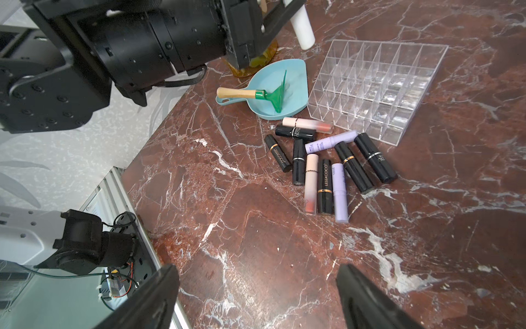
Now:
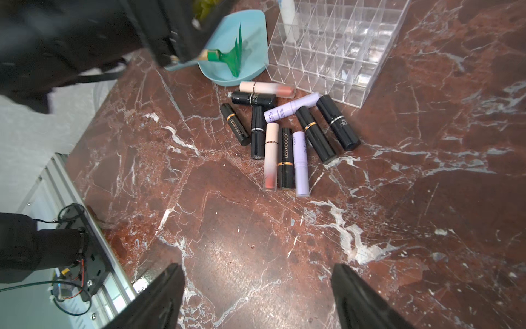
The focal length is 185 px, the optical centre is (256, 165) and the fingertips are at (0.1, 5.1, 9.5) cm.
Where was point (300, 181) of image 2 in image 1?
[339, 208]
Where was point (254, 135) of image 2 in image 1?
[295, 164]
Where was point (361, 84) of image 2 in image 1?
[396, 125]
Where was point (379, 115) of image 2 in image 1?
[415, 154]
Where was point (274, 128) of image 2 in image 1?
[314, 158]
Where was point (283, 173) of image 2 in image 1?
[323, 199]
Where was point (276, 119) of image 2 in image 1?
[316, 151]
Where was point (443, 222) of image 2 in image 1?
[486, 259]
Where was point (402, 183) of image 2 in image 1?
[441, 217]
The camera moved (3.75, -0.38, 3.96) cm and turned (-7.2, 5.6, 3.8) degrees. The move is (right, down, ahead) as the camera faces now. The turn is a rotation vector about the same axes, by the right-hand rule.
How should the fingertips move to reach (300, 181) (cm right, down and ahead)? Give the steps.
Match in image 1: (339, 208)
Lens distortion: small
Without the rotation = (339, 208) rotated by (7.2, -5.6, -3.8) degrees = (319, 178)
Parallax in x = 319 − 300 = 19 px
Pixels from centre = 319 − 256 = 63 px
Depth = (focal length × move right − pixels from centre × move ahead) / parallax = (185 × 3.75 − 63 × 3.96) / 19 = (693.75 − 249.48) / 19 = 444.27 / 19 = 23.4 cm
Right of the camera ≈ 5.6 cm
Down from the camera ≈ 1.8 cm
Offset = (right, down, depth) − fingertips = (5.6, 1.8, 23.4) − (0.1, 5.1, 9.5) = (5.5, -3.3, 13.9) cm
Between the fingers? no
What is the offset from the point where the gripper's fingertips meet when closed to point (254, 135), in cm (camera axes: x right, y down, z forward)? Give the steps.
Match in image 1: (295, 164)
Lens distortion: small
Without the rotation = (295, 164) rotated by (7.2, -5.6, -3.8) degrees = (276, 139)
Parallax in x = 276 − 254 = 22 px
Pixels from centre = 276 − 256 = 20 px
Depth = (focal length × move right − pixels from centre × move ahead) / parallax = (185 × 3.75 − 20 × 3.96) / 22 = (693.75 − 79.2) / 22 = 614.55 / 22 = 27.9 cm
Right of the camera ≈ -0.4 cm
Down from the camera ≈ -4.2 cm
Offset = (right, down, depth) − fingertips = (-0.4, -4.2, 27.9) − (0.1, 5.1, 9.5) = (-0.5, -9.3, 18.4) cm
Between the fingers? no
